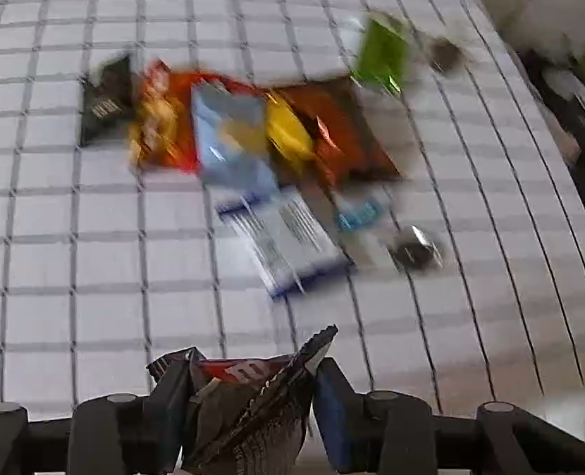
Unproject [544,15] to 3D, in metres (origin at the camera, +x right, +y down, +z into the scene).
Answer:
(0.526, -0.454, 0.935)

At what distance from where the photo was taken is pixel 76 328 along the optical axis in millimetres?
310

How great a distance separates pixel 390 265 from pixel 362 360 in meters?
0.077

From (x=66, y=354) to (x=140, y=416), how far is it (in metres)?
0.234

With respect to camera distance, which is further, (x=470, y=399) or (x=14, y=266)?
(x=470, y=399)

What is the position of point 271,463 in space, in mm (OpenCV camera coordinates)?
(-5, 62, 136)

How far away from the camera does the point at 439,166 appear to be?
0.444 meters

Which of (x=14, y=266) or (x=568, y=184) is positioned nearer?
(x=14, y=266)

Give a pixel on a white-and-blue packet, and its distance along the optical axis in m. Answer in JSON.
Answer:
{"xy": [293, 236], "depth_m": 0.357}

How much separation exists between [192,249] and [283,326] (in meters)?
0.081

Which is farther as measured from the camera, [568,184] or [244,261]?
[568,184]

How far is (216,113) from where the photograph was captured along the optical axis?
1.189 feet

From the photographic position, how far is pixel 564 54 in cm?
103.7

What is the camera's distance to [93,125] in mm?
361

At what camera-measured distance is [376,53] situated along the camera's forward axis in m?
0.466

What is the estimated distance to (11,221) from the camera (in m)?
0.332

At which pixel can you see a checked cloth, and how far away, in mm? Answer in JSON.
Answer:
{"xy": [11, 130], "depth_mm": 364}

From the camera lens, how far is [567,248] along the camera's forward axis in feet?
1.438

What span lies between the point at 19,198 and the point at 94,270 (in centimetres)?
8.2
